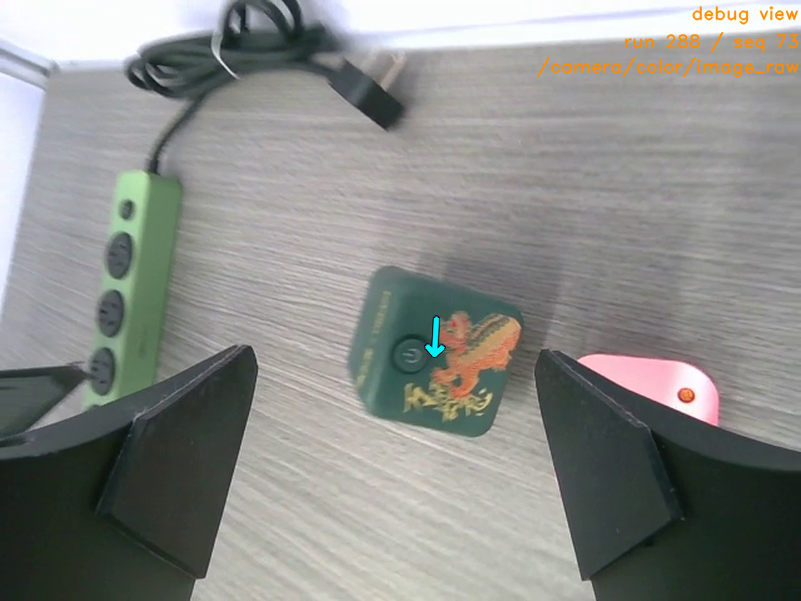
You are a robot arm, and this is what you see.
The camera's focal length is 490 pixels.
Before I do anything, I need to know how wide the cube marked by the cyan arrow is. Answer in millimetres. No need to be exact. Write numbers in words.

Sixty-four millimetres.

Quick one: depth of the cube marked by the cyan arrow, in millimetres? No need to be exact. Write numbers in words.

One hundred eighty-two millimetres.

